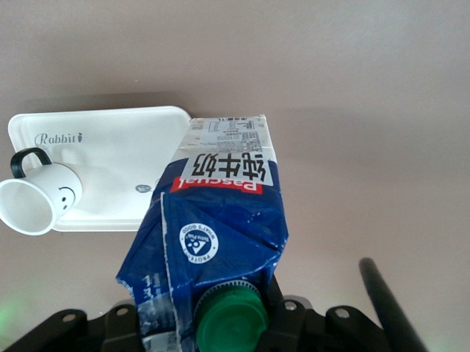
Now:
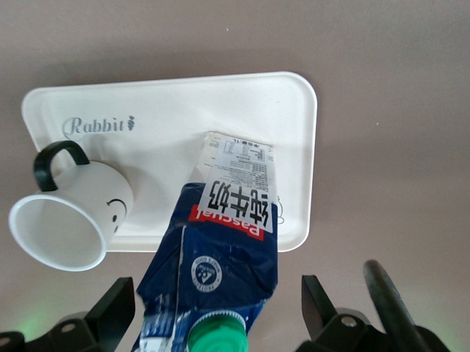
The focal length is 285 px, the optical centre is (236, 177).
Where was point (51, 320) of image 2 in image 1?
[21, 296]
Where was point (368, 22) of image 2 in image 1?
[218, 76]
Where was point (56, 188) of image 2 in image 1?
[24, 176]
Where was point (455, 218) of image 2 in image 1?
[305, 204]
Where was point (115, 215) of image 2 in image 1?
[64, 197]
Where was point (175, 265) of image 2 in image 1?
moved
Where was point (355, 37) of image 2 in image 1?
[212, 84]
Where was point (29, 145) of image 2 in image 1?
[12, 152]
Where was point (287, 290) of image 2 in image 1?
hidden
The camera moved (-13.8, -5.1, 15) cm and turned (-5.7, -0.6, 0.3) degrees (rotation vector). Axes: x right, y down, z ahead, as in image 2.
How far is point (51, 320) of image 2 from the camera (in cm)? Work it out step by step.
In image 1: (21, 296)
Lens distortion: small
Without the rotation = (21, 296) rotated by (5.7, 0.6, -0.3) degrees = (34, 264)
Parallax in y = 264 - 320 = -56 px
Pixels from centre = 264 - 177 = 87 px
Depth = (focal length · move down - pixels from centre · move ahead) / parallax = (285 · (-5.1) - 87 · 15) / (-56) = (-1453.5 - 1305) / (-56) = -2758.5 / (-56) = 49.3 cm
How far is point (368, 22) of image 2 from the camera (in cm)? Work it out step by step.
In image 1: (218, 76)
Lens distortion: small
Without the rotation = (218, 76) rotated by (5.7, 0.6, -0.3) degrees = (220, 43)
Parallax in x = 220 - 368 = -148 px
Pixels from centre = 220 - 236 = -16 px
Depth = (focal length · move right - pixels from centre · move ahead) / parallax = (285 · (-13.8) - (-16) · 15) / (-148) = (-3933 - (-240)) / (-148) = -3693 / (-148) = 25.0 cm
